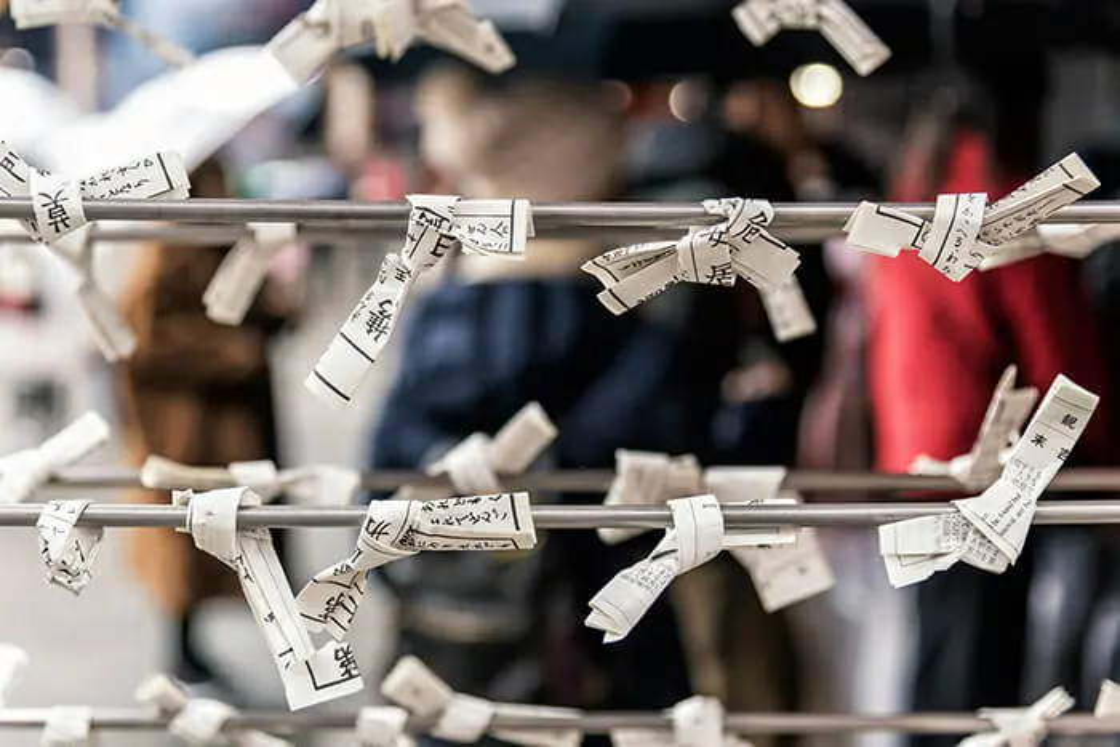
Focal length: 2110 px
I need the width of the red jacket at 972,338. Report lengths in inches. Roughly 23 inches.
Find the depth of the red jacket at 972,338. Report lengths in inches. Around 183 inches.
